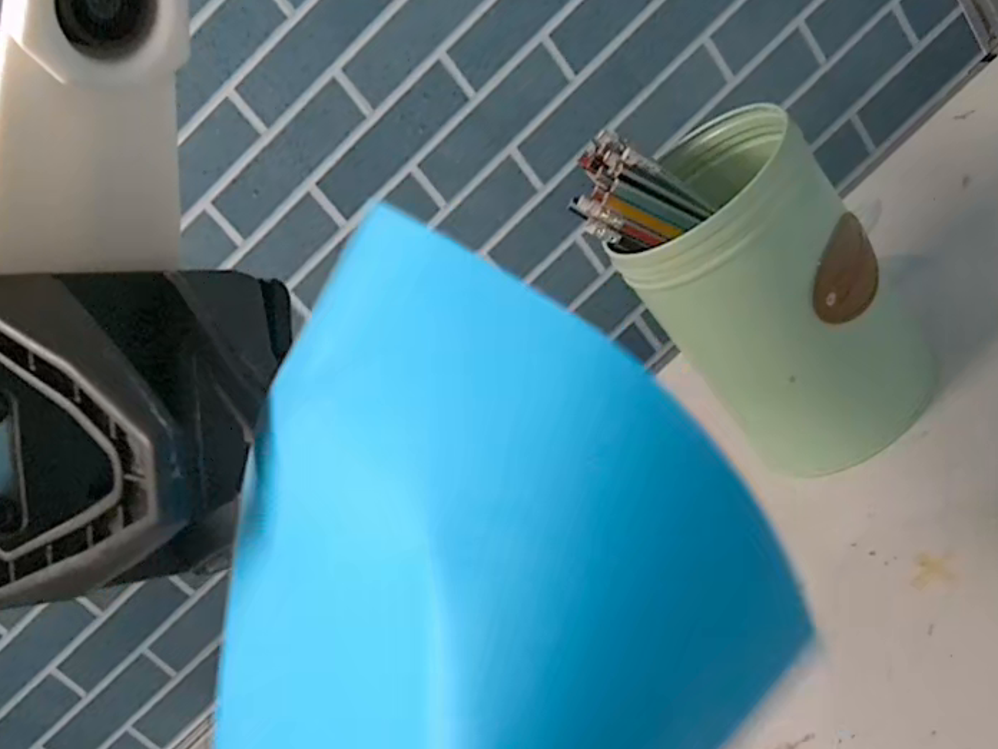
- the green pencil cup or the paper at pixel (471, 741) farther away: green pencil cup
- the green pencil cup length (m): 0.183
